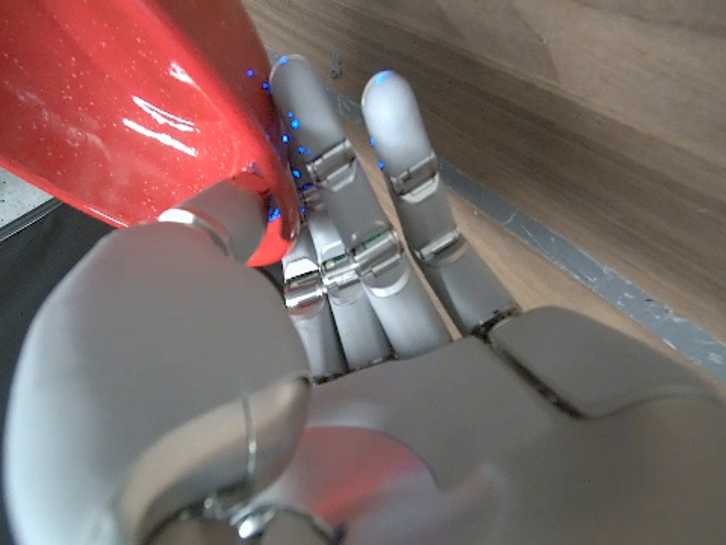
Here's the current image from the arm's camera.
[request] Which one's further back, the spot at (572, 212) or the spot at (424, 100)?
[reply] The farther one is the spot at (424, 100).
[request] Which object lies further away from the lens, the spot at (643, 279) or the spot at (716, 226)?
[reply] Farther: the spot at (643, 279)
[request] Distance, the spot at (543, 224) to the spot at (572, 212)?
[reply] I get 1.9 centimeters.
[request] Report the depth value at the spot at (554, 137).
[reply] I'd estimate 19.2 centimeters.
[request] depth from camera for the spot at (543, 224)
[reply] Looks like 22.2 centimeters.
[request] i need the depth for the spot at (705, 348)
[reply] Approximately 18.9 centimeters.
[request] I want to know how far the spot at (643, 279) is from the spot at (554, 137).
[reply] Somewhere around 8.2 centimeters.
